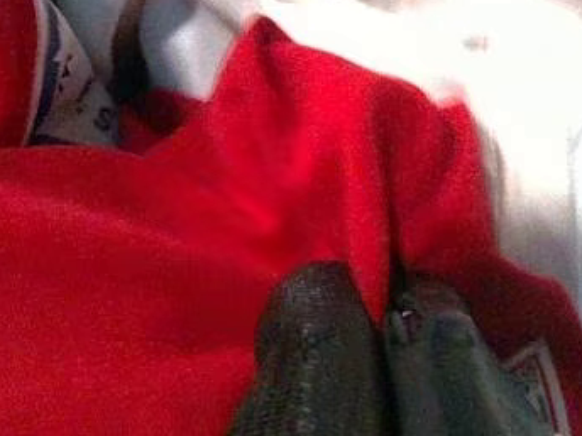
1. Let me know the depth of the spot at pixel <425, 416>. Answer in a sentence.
The camera is separated from the spot at pixel <425, 416> by 0.063 meters.
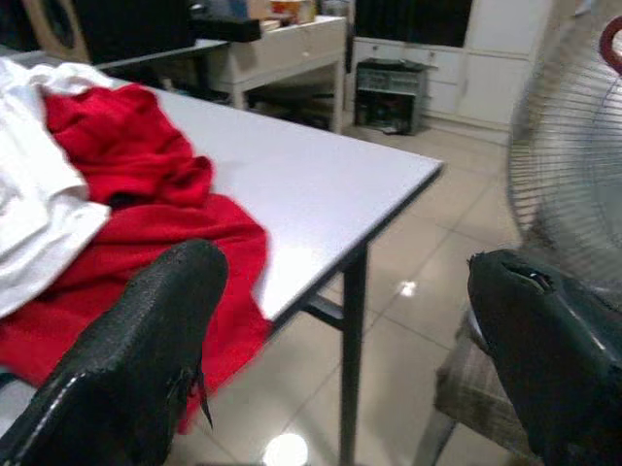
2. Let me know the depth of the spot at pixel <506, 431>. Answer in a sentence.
The camera is separated from the spot at pixel <506, 431> by 0.539 meters.
